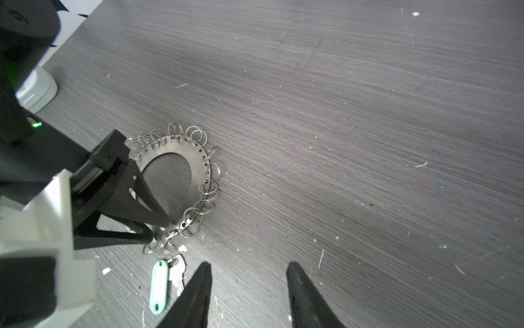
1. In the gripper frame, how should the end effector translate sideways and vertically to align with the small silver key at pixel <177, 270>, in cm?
Aligning the claw with the small silver key at pixel <177, 270> in the end effector's frame takes 8.0 cm to the left and 10.4 cm down.
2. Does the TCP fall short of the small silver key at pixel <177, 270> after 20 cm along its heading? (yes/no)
no
